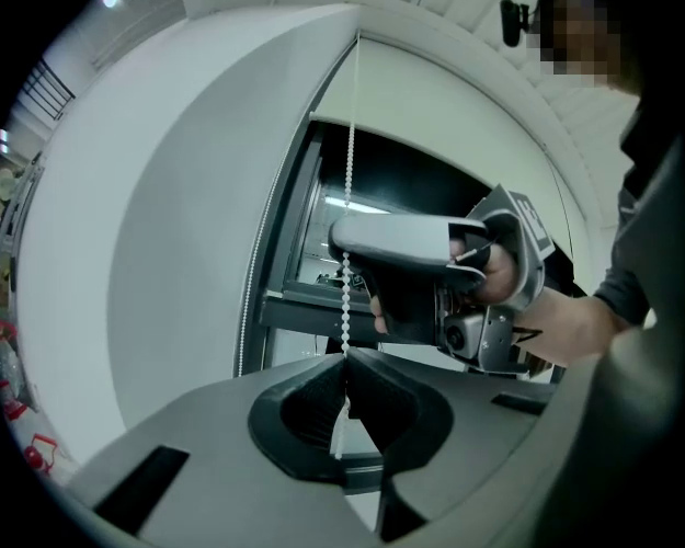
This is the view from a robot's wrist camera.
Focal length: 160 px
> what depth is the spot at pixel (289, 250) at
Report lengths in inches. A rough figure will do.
13 inches
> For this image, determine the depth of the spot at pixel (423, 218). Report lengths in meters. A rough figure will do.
0.09 meters
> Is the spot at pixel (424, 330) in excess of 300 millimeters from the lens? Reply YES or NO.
NO
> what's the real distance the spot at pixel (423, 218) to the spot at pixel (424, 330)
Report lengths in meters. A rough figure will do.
0.10 meters
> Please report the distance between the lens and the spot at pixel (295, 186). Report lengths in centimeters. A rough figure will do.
35 centimeters
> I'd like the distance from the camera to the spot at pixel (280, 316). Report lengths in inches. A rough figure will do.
13 inches
